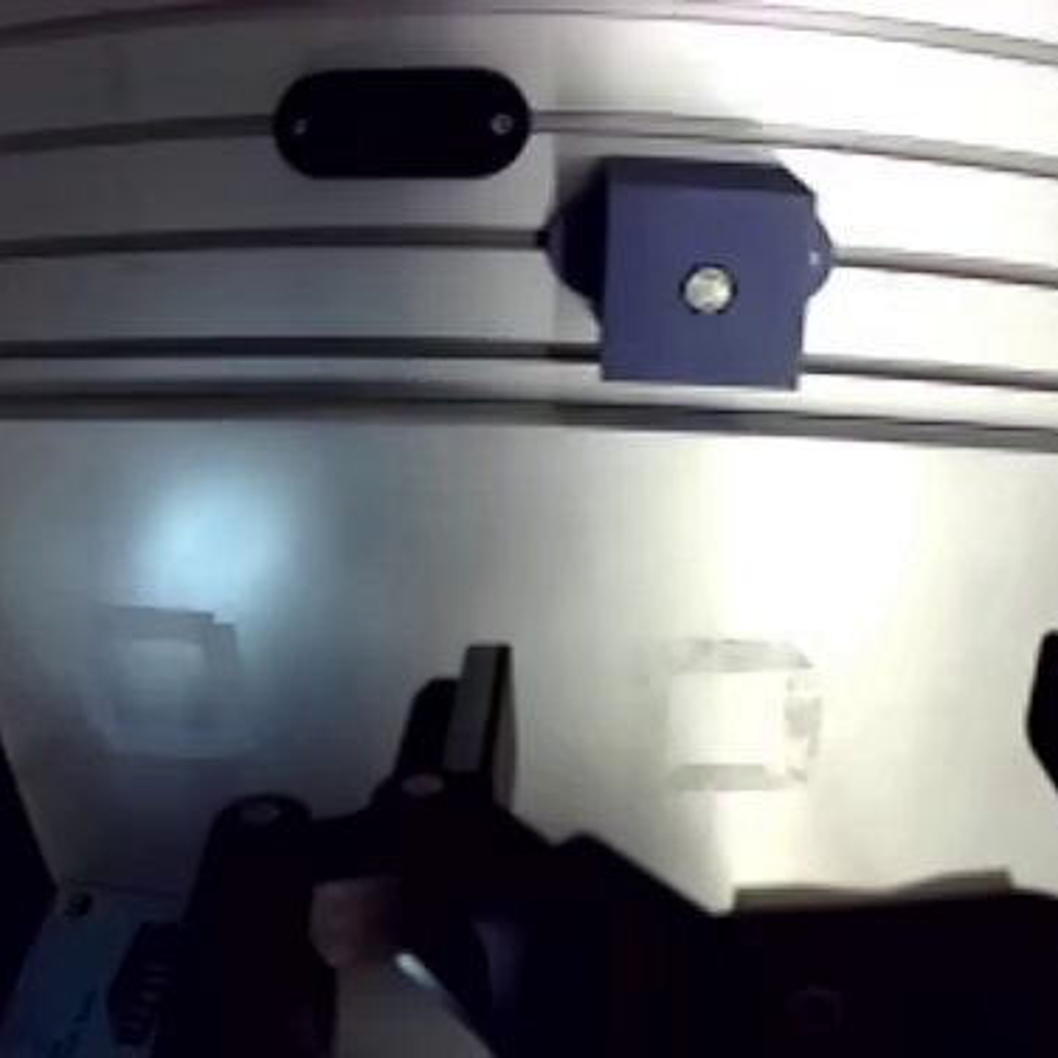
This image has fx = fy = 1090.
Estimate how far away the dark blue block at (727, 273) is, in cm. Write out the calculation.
True size ≈ 7.6 cm
Endpoints: (602, 268), (813, 277)
Size in the image = √((813 − 602)² + (277 − 268)²) = 211 px
Distance = focal length × true size / size in the image = 1090 × 7.6 / 211 = 39.3 cm
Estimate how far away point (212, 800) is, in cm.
57.8
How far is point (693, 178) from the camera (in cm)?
37.5
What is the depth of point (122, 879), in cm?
61.3
